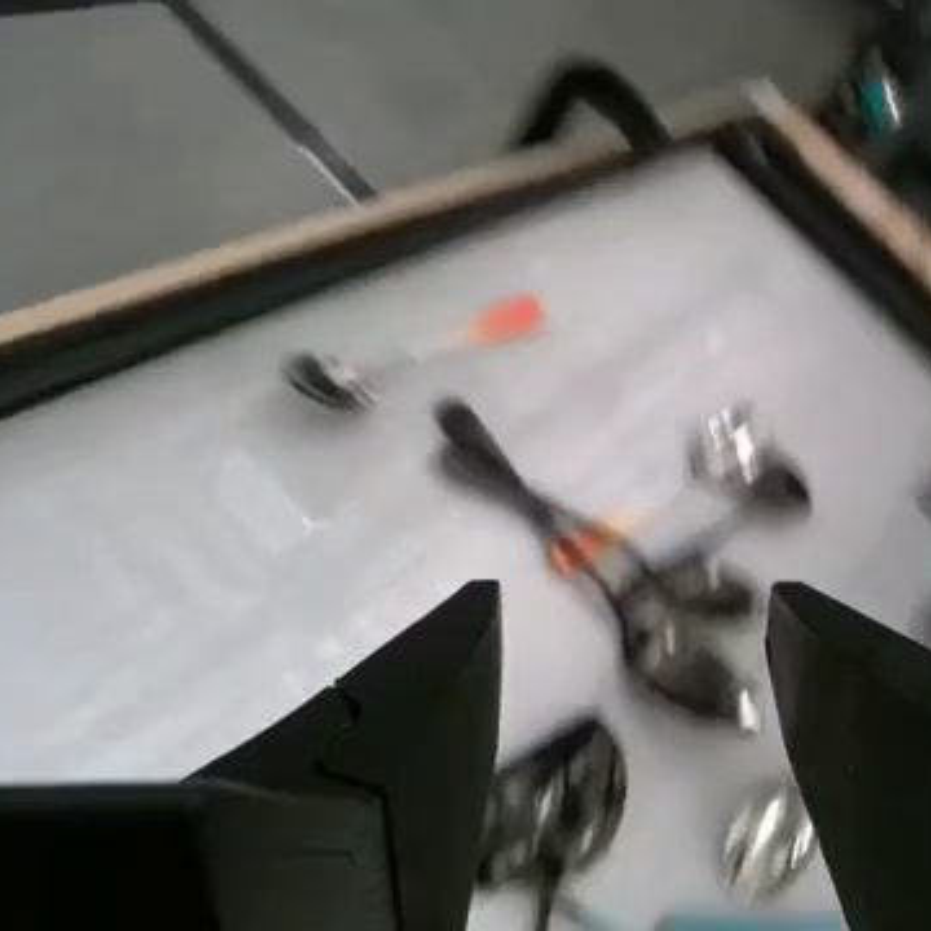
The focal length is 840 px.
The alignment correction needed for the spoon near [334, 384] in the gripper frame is 110 mm left and 34 mm down.
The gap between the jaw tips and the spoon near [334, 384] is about 288 mm.
